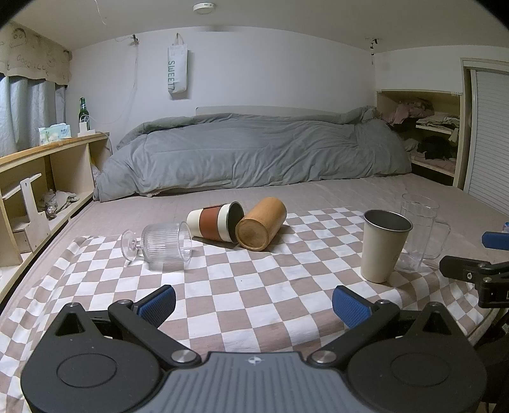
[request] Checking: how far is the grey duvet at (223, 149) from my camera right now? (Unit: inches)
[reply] Roughly 42 inches.
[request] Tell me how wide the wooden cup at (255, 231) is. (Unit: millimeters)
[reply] Roughly 63 millimeters.
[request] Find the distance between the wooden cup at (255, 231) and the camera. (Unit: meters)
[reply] Roughly 0.43 meters.
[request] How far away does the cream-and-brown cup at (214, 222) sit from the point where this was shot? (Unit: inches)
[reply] Roughly 17 inches.
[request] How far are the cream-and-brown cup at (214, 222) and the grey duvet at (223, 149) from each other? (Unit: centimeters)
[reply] Roughly 74 centimeters.
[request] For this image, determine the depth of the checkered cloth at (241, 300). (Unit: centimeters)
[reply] Roughly 32 centimeters.
